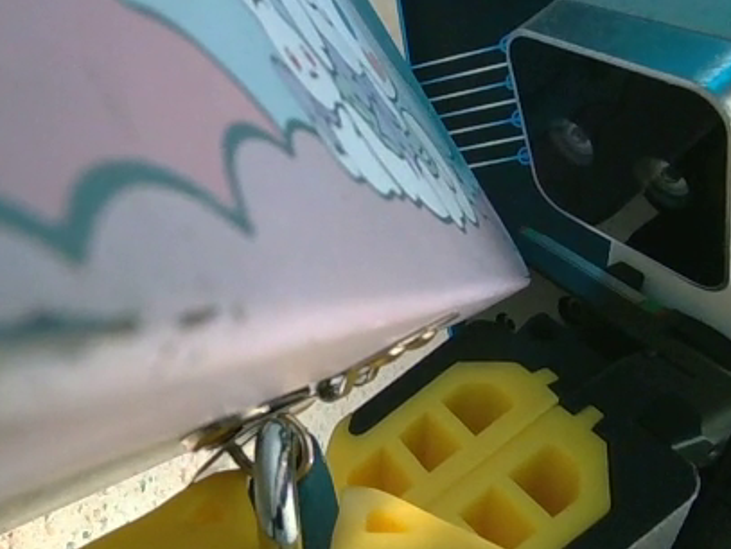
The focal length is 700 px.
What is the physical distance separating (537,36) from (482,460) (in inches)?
2.81

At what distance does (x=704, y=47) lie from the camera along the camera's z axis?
9.7cm

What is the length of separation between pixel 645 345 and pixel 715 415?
0.060 feet

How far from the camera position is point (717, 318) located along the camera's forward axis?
0.464 ft

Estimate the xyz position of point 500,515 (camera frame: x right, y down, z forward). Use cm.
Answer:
(2.2, 4.0, 11.9)

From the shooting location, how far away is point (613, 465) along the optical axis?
0.393 feet

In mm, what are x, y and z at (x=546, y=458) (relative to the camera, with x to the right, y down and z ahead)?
(31, 32, 124)

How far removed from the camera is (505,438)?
0.418ft

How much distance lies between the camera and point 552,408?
13.0 centimetres

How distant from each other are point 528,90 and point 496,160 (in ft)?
1.971

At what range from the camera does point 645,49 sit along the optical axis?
0.101 m

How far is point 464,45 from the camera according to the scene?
2.330 feet

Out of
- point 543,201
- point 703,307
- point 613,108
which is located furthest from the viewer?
point 543,201

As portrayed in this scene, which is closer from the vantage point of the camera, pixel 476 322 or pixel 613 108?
pixel 613 108

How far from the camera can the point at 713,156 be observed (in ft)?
0.330

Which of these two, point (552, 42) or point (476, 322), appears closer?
point (552, 42)

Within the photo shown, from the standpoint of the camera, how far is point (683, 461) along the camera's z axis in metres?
0.118

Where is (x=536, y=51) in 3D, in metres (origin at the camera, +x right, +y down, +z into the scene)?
(0.027, -0.035, 0.113)

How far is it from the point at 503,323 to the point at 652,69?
66 mm

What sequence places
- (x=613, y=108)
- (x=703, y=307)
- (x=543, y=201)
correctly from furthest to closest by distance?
(x=543, y=201) > (x=703, y=307) > (x=613, y=108)

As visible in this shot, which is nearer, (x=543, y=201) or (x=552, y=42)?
(x=552, y=42)
